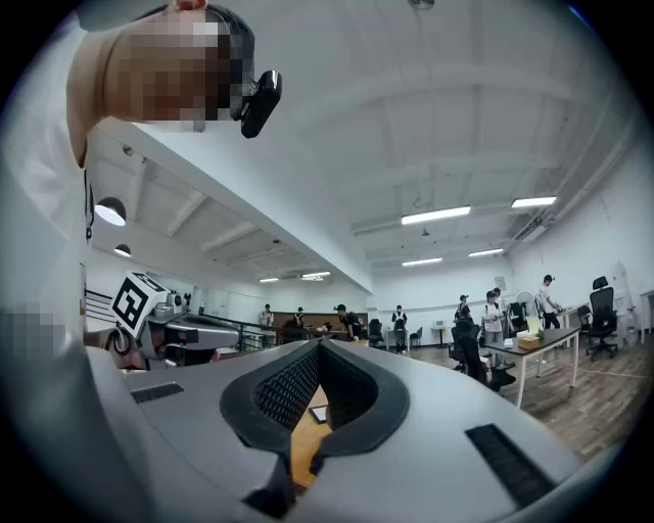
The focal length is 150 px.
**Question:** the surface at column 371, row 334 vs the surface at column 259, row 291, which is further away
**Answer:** It's the surface at column 259, row 291.

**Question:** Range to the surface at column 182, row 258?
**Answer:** That's 4.81 m.

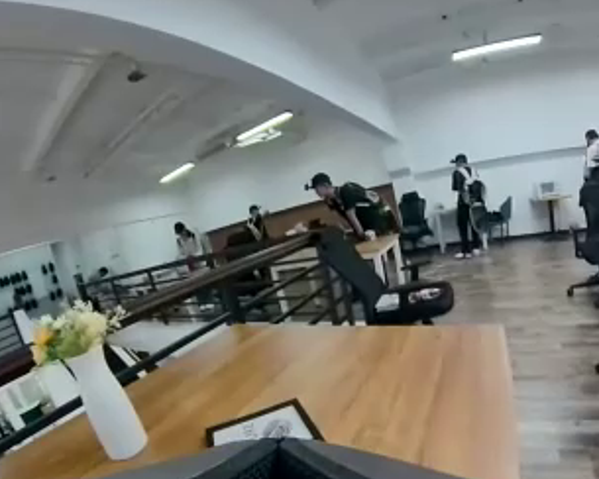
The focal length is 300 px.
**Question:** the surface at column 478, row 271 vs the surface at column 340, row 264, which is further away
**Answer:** It's the surface at column 478, row 271.

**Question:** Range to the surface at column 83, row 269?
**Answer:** That's 5.45 m.

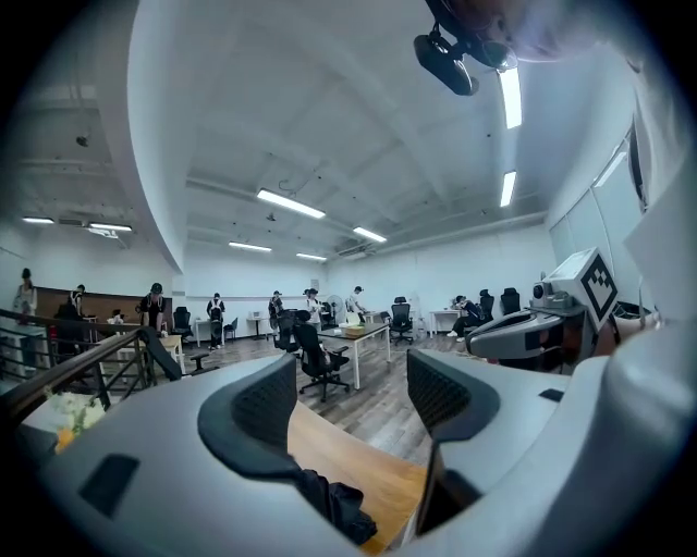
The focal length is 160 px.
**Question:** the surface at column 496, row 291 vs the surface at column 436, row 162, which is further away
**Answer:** It's the surface at column 496, row 291.

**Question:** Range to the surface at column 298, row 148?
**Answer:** That's 2.21 m.

